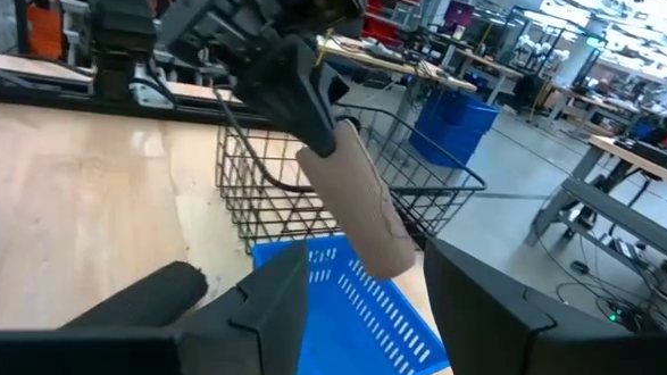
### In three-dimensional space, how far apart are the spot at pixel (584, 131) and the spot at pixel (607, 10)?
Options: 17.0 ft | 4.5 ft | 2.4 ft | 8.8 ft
4.5 ft

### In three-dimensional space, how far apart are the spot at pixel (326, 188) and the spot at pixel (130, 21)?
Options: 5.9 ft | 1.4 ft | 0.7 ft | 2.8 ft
1.4 ft

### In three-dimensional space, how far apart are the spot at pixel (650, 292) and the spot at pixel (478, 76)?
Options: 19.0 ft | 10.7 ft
10.7 ft

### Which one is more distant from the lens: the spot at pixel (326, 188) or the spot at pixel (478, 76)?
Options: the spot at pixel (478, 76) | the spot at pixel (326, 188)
the spot at pixel (478, 76)

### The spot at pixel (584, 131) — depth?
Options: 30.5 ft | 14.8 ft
14.8 ft

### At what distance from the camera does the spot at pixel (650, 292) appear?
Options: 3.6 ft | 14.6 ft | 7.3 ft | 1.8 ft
7.3 ft

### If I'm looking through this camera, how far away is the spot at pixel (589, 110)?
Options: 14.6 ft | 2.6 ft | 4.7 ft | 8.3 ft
14.6 ft

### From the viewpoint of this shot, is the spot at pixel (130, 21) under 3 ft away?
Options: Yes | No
Yes

